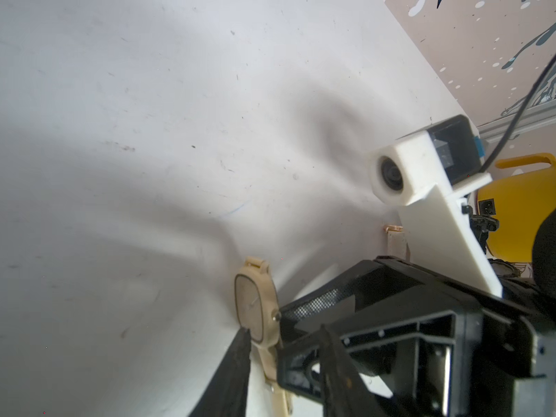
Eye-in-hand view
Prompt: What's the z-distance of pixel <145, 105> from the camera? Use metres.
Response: 0.115 metres

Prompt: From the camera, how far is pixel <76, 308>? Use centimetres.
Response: 9.0 centimetres

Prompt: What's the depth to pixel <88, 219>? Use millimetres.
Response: 96 millimetres

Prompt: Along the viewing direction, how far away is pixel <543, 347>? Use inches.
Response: 3.4 inches

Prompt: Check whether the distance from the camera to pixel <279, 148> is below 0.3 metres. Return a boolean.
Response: True

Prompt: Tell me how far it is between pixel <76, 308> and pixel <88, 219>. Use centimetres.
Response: 3.1 centimetres

